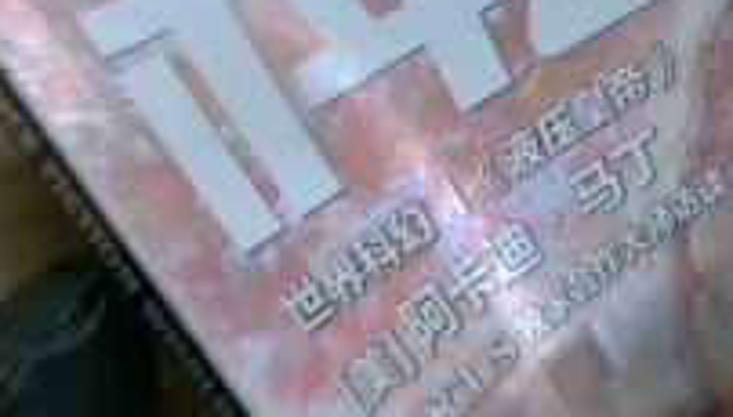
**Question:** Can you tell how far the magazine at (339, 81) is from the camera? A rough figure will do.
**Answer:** 8 centimeters.

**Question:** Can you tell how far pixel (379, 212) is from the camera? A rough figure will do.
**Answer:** 8 centimeters.

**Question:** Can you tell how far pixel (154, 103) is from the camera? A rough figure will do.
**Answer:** 7 centimeters.

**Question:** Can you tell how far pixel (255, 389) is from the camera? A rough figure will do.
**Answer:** 7 centimeters.

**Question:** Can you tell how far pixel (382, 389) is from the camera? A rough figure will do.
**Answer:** 8 centimeters.

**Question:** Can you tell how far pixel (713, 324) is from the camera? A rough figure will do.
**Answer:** 9 centimeters.

